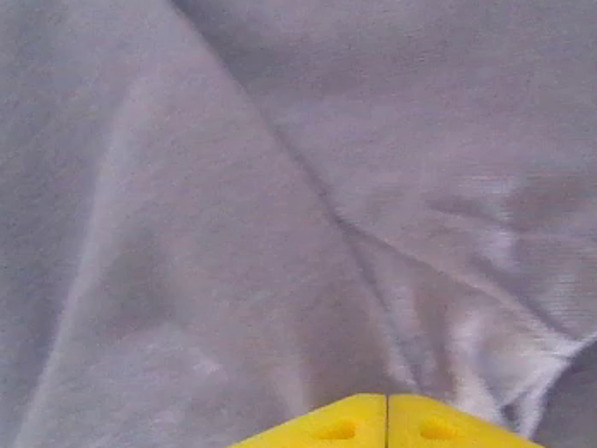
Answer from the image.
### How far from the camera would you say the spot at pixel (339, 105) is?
0.125 metres

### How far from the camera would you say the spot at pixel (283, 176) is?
0.119 metres

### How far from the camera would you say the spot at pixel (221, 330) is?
0.112 metres

